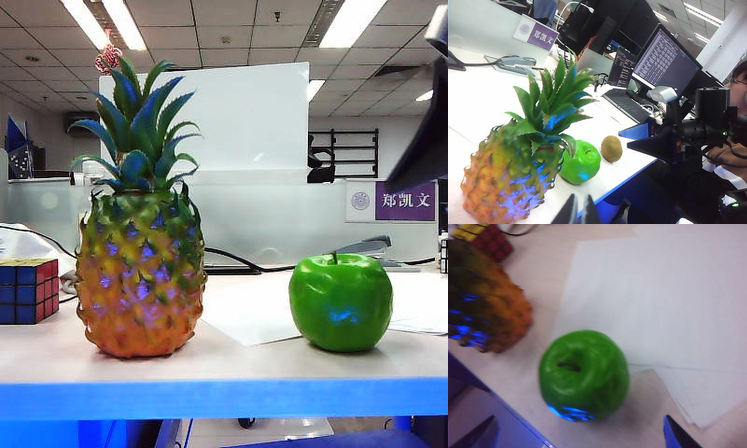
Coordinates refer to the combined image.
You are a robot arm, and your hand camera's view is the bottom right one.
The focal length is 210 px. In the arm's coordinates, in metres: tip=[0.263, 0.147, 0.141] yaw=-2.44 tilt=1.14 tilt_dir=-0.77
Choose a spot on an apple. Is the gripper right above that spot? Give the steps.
Apple: at (583, 373)
Going straight down, the gripper lands at: (618, 447)
Error right in the image ≈ -0.016 m
Error up in the image ≈ 0.043 m
Image right, in the arm's axes = (cos(yaw), sin(yaw)) = (cos(-2.44), sin(-2.44)) = (-0.764, -0.645)
Image up, in the arm's axes = (-sin(yaw), cos(yaw)) = (0.645, -0.764)
Move = error right * image right + error up * image up = -0.016 * (-0.764, -0.645) + 0.043 * (0.645, -0.764) = (0.040, -0.023) m
Target = tip + move = (0.263, 0.147) + (0.040, -0.023) = (0.303, 0.124) m
Length of the move = sqrt(0.040^2 + (-0.023)^2) = 0.046 m
Lined up (within 0.02 m)? 0.046 >= 0.02, so no
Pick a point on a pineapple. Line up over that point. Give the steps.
Pineapple: at (490, 313)
Going straight down, the gripper lands at: (618, 447)
Error right in the image ≈ -0.117 m
Error up in the image ≈ 0.112 m
Image right, in the arm's axes = (cos(yaw), sin(yaw)) = (cos(-2.44), sin(-2.44)) = (-0.764, -0.645)
Image up, in the arm's axes = (-sin(yaw), cos(yaw)) = (0.645, -0.764)
Move = error right * image right + error up * image up = -0.117 * (-0.764, -0.645) + 0.112 * (0.645, -0.764) = (0.162, -0.010) m
Target = tip + move = (0.263, 0.147) + (0.162, -0.010) = (0.425, 0.137) m
Length of the move = sqrt(0.162^2 + (-0.010)^2) = 0.162 m
Lined up already (within 0.02 m)? 0.162 >= 0.02, so no
